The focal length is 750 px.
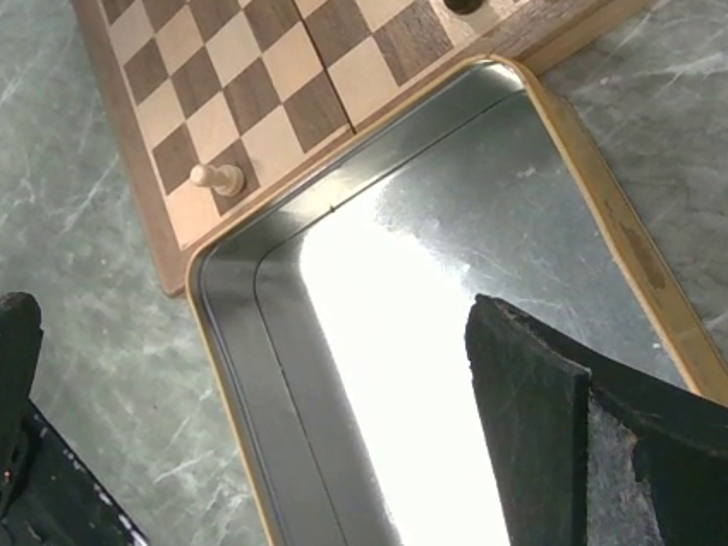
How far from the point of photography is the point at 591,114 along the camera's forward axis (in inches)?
12.29

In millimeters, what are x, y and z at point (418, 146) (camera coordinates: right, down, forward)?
(23, -57, 338)

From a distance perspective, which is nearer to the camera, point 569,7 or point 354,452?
point 569,7

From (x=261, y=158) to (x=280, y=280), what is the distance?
0.211ft

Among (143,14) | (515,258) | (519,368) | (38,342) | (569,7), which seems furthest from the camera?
(143,14)

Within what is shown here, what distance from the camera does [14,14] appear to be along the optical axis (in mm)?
530

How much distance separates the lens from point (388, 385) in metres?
0.352

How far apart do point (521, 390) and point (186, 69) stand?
1.082 ft

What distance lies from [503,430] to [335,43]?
10.15 inches

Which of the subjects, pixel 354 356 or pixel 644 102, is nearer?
pixel 644 102

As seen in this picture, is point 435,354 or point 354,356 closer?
point 435,354

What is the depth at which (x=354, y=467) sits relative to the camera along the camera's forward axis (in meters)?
0.360

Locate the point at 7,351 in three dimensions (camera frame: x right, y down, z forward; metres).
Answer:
(-0.064, 0.014, 0.128)

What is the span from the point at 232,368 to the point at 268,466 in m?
0.046

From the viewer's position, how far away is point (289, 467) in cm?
34.6

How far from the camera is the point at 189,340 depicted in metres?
0.421

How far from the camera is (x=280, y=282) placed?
386mm

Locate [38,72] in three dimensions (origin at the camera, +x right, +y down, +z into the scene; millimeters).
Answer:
(-237, -145, 510)

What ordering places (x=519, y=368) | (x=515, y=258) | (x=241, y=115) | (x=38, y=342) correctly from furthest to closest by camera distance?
(x=241, y=115) > (x=515, y=258) > (x=38, y=342) > (x=519, y=368)

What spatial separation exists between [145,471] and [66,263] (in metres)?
0.149

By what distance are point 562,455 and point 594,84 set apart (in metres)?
0.241

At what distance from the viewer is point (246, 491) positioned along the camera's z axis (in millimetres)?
395

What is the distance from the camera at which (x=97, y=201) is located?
47.0cm
